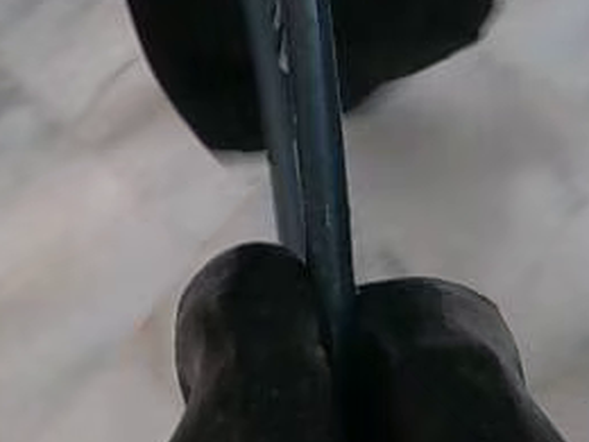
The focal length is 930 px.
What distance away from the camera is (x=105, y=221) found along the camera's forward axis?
0.896 m

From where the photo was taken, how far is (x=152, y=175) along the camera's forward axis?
89.9 cm

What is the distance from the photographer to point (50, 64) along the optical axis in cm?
95.5

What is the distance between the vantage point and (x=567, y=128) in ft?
2.649

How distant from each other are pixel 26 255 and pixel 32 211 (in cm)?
4.4

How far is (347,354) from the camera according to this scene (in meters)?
0.084

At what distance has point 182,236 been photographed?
87.6 cm

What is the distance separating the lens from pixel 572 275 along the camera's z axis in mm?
769

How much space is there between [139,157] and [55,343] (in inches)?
7.76

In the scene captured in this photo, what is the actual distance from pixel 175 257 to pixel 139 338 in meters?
0.084

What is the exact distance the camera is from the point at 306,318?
0.086m

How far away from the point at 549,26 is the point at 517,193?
162 millimetres

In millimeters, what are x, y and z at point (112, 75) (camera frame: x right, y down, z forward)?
(-184, -145, 937)

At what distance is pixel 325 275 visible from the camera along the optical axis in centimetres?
8.8

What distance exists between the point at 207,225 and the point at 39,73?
9.95 inches

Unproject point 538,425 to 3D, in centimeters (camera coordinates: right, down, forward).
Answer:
(1.8, 1.5, 6.8)

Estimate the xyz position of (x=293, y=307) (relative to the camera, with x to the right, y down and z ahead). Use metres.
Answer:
(0.000, 0.008, 0.087)
